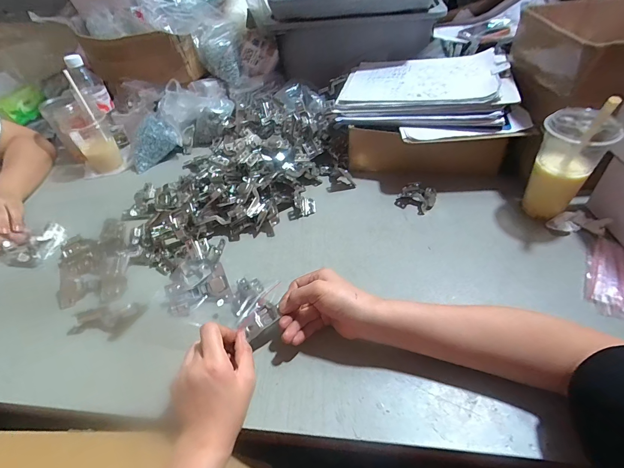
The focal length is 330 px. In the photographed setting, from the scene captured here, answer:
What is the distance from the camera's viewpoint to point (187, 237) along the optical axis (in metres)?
0.545

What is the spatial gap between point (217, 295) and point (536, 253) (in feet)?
1.629

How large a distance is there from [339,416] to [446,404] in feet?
0.396

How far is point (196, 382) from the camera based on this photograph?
0.340m

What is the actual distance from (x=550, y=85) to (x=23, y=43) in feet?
4.949

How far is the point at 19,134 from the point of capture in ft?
2.519

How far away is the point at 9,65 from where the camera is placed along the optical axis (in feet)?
3.742

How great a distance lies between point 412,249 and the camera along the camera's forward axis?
550 millimetres

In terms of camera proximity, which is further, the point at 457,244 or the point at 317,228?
the point at 317,228

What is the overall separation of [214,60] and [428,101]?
51.7 cm

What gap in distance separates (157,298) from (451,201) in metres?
0.530

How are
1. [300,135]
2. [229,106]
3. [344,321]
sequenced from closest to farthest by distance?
[344,321], [300,135], [229,106]

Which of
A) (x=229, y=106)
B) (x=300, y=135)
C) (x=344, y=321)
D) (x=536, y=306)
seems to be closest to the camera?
(x=344, y=321)

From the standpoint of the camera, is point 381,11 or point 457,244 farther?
point 381,11

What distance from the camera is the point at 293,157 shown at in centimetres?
68.4

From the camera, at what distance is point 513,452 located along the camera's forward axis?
33.7cm

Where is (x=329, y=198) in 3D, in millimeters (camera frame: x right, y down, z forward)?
(35, -69, 646)

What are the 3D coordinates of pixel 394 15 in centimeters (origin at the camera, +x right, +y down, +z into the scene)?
(18.5, -48.7, 73.7)

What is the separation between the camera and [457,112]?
1.967ft

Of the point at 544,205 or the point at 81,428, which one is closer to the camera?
the point at 81,428

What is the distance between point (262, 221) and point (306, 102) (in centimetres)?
38.2

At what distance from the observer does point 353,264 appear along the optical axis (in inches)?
21.10

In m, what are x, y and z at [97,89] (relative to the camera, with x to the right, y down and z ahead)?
(-0.492, -0.332, 0.759)
